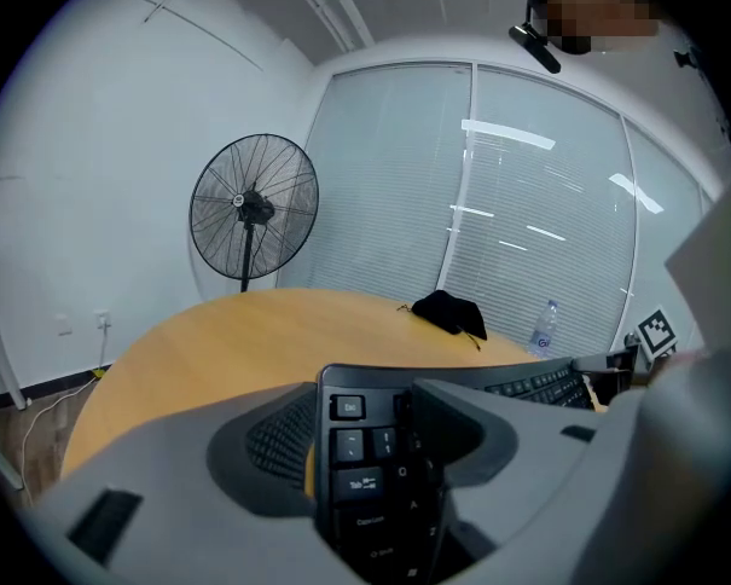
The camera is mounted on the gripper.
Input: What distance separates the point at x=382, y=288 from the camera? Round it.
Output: 97 centimetres
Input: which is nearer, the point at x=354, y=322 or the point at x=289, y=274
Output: The point at x=354, y=322
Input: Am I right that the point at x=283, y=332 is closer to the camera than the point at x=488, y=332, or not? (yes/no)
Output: Yes
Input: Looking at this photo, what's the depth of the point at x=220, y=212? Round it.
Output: 73 centimetres
